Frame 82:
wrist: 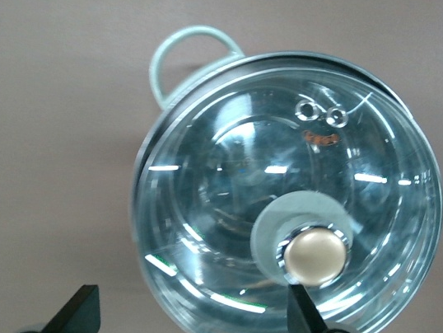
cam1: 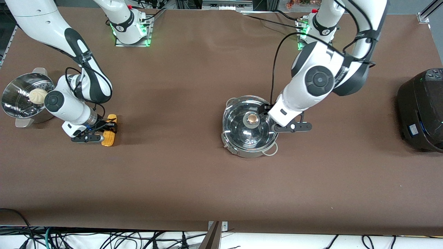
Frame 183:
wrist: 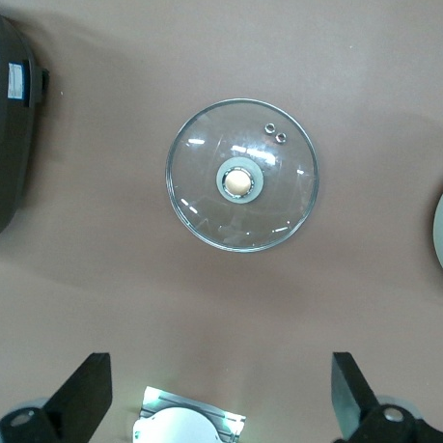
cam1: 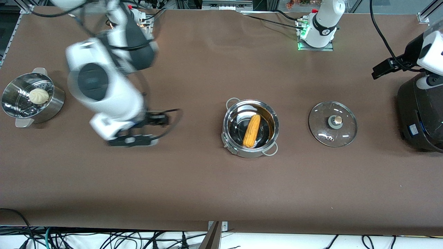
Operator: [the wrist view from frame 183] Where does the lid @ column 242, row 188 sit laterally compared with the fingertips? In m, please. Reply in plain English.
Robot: That's 0.005 m right.
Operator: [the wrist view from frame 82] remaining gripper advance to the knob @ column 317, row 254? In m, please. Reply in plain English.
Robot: Something like 0.027 m.
